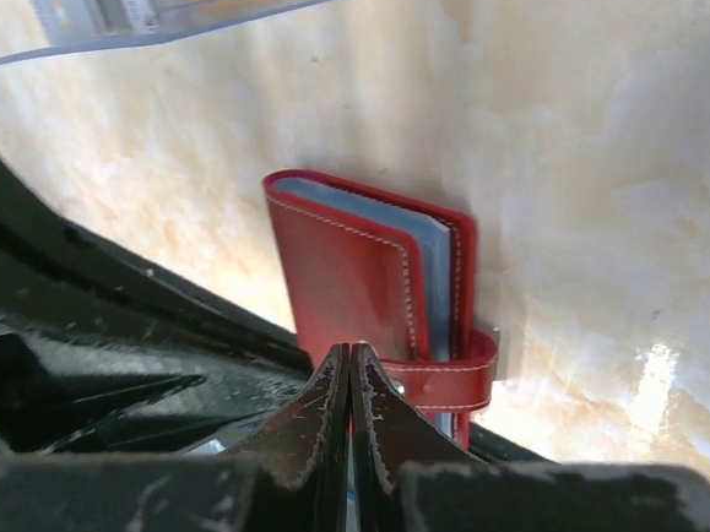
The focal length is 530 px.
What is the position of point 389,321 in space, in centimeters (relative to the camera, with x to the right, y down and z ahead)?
(1.1, 1.7, 16.3)

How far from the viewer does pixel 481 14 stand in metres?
0.122

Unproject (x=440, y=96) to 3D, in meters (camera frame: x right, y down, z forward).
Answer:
(0.023, -0.044, 0.139)

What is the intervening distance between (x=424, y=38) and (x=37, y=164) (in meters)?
0.378

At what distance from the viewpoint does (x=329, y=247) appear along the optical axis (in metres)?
0.168

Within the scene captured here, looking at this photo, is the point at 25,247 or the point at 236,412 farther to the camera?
the point at 236,412

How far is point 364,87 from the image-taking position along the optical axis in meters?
0.155

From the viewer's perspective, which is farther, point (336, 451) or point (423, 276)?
point (423, 276)

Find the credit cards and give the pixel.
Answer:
(440, 276)

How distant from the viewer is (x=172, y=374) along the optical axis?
0.482 ft

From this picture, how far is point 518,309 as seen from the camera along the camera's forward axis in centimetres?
15.5

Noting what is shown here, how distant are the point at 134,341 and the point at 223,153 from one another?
109 millimetres

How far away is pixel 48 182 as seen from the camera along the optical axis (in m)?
0.410

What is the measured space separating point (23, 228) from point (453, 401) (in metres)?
0.129

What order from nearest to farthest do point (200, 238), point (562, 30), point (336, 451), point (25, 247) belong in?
point (336, 451) → point (562, 30) → point (25, 247) → point (200, 238)

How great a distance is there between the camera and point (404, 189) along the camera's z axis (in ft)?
0.535

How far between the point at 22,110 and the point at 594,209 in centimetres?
38.9

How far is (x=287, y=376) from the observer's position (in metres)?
0.160
